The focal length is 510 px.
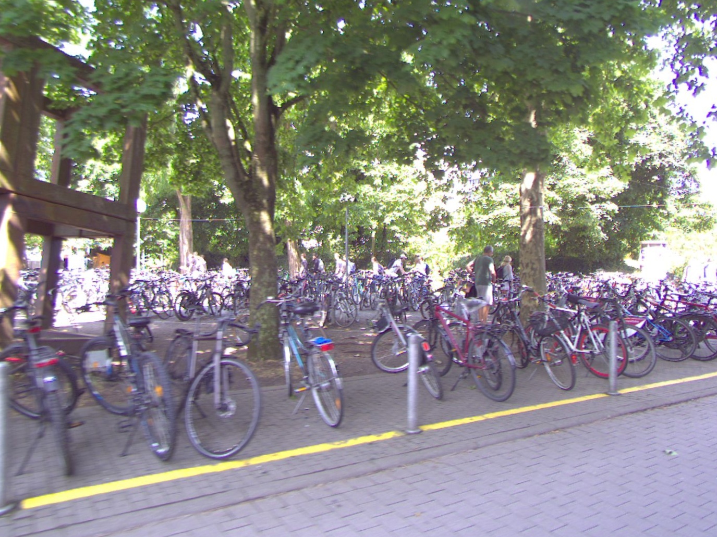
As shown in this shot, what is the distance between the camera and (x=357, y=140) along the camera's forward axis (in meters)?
4.83

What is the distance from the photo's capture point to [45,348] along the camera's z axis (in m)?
7.26

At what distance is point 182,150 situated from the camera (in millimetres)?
11127

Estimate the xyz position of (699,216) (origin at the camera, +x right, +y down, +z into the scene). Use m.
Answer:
(24.81, -3.64, 39.46)

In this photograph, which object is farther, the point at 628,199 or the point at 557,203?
the point at 628,199

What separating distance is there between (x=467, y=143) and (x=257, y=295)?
361 cm

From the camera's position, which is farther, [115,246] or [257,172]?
[115,246]

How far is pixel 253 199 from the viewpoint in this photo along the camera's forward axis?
7.25 meters

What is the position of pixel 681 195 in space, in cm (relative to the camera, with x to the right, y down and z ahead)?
(2339, -514, 3919)

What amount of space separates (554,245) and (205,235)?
23354 mm

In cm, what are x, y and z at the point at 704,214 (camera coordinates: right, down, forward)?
(2520, -379, 3959)

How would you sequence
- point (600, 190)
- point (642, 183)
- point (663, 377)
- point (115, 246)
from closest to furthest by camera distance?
point (663, 377)
point (115, 246)
point (600, 190)
point (642, 183)

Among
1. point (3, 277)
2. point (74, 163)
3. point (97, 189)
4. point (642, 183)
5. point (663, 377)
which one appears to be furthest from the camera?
point (97, 189)

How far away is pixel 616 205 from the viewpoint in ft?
93.4

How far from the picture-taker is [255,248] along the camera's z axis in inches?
286

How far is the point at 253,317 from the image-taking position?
7186mm

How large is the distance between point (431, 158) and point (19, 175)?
5.92 m

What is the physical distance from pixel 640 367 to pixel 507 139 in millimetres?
4237

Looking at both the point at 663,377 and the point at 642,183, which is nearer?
the point at 663,377

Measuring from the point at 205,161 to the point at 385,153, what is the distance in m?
5.50

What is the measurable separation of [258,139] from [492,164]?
3433 millimetres

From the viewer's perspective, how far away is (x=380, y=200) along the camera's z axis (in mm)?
26303

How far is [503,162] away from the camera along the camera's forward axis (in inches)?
198
